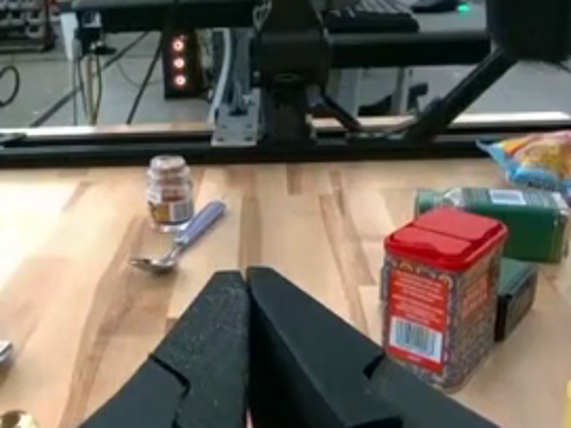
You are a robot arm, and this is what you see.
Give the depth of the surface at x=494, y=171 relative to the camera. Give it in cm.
73.2 centimeters
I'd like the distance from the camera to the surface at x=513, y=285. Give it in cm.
44.8 centimeters
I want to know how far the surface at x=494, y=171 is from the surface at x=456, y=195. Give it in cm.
20.3 centimeters
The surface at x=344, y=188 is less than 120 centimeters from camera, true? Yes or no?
Yes
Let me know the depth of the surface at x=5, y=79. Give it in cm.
460.2 centimeters
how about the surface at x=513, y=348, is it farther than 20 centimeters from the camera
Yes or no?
Yes
